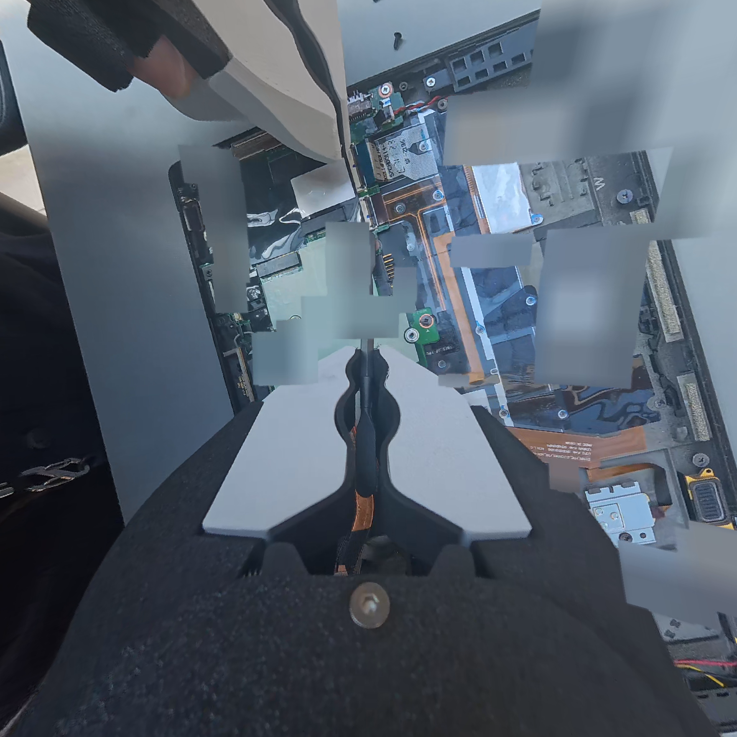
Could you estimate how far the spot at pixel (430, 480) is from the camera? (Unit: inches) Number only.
2.9
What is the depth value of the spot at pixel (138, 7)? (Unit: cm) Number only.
8.2
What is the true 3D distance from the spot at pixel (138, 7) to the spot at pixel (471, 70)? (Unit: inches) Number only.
5.3
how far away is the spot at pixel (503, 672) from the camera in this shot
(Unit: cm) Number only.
4.3
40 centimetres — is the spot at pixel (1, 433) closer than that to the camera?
yes
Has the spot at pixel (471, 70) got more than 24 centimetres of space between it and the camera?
no
